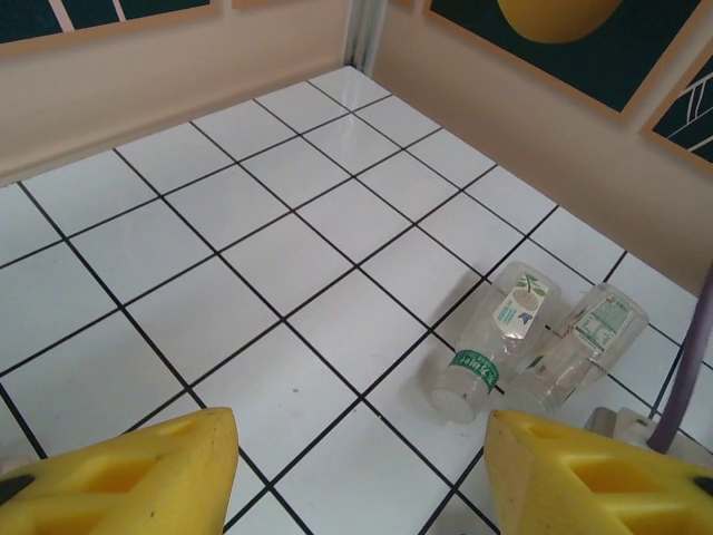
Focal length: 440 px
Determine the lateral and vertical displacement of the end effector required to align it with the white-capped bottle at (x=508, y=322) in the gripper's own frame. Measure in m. Right 0.128 m, then down 0.134 m
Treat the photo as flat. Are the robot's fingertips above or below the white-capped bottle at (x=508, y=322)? Below
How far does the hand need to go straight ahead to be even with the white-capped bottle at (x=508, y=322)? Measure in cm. Roughly 24.7 cm
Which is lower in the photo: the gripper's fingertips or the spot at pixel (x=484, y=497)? The spot at pixel (x=484, y=497)
